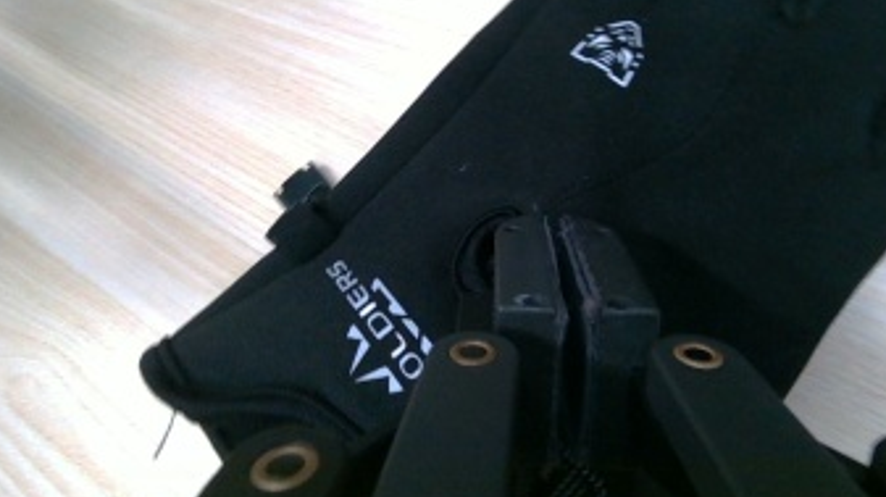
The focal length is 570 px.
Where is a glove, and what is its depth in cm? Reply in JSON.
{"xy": [755, 80], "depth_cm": 9.9}
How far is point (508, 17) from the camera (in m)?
0.136
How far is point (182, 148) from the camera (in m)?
0.173
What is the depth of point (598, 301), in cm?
7.0
